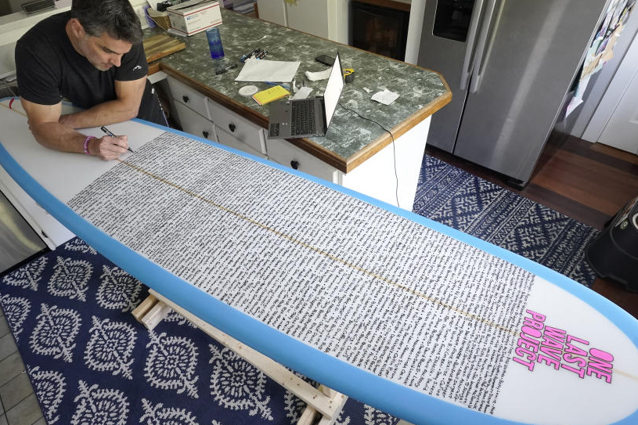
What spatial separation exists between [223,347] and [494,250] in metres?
1.43

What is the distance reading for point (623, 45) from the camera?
2651 mm

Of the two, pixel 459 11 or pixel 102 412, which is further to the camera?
pixel 459 11

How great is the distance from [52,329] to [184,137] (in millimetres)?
1360

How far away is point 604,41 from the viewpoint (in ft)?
7.38

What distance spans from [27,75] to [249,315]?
1.38 meters

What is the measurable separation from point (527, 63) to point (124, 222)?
2.40 metres

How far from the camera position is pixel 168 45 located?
240 centimetres

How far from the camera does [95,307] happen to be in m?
2.10

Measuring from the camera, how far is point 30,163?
153cm

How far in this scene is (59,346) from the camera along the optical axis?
6.39ft

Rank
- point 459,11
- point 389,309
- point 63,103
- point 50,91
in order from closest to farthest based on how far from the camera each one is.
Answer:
1. point 389,309
2. point 50,91
3. point 63,103
4. point 459,11

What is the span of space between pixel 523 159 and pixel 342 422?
213 centimetres

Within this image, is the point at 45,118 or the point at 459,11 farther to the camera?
the point at 459,11

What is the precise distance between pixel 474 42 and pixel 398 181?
1.14m

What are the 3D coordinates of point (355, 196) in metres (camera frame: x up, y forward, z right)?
(0.05, 1.26, 0.12)

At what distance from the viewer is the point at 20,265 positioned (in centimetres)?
235

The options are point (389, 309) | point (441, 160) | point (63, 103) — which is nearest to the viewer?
point (389, 309)

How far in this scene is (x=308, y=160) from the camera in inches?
64.3

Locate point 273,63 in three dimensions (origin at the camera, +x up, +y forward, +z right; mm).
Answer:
(856, 2164, -259)

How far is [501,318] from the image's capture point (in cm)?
90

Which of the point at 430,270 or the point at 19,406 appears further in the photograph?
the point at 19,406

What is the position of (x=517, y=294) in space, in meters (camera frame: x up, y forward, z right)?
(-0.22, 0.95, 0.52)
